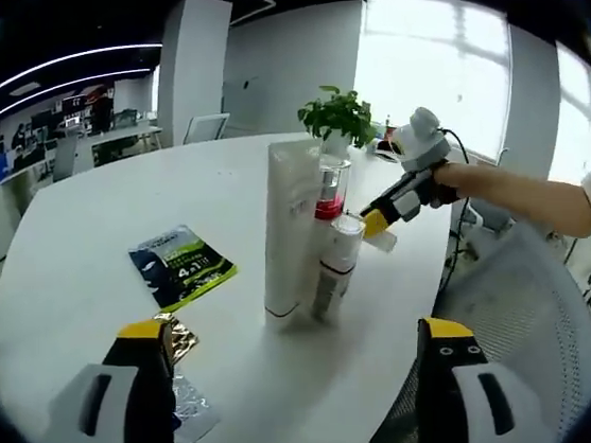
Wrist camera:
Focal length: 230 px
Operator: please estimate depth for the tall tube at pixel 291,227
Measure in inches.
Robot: 6.1 inches.
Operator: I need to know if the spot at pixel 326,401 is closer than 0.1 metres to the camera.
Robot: No.
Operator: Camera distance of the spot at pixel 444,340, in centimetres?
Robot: 7.3 centimetres.
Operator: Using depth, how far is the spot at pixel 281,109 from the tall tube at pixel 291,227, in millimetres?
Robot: 3043 millimetres.
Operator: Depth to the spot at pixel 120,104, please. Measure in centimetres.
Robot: 319.3 centimetres.
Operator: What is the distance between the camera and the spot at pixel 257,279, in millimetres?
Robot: 285 millimetres.
